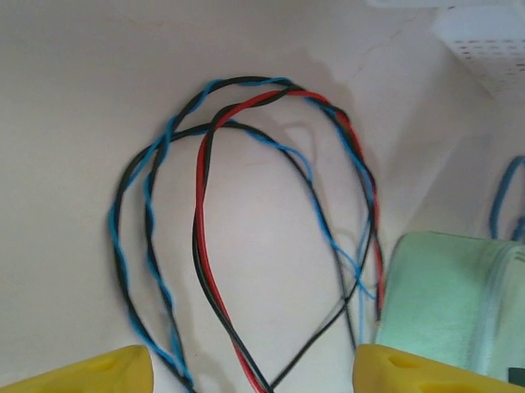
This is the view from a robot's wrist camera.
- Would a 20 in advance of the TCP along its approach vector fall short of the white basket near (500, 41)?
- nope
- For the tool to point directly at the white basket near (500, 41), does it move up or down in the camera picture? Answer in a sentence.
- As shown by the wrist cam, the gripper reaches the white basket near (500, 41) in aim by moving up.
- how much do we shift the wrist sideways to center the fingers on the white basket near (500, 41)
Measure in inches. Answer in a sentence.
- The left-right offset of the white basket near (500, 41) with respect to the end effector is 8.1 in right.
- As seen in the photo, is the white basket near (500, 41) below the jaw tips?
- Nope.
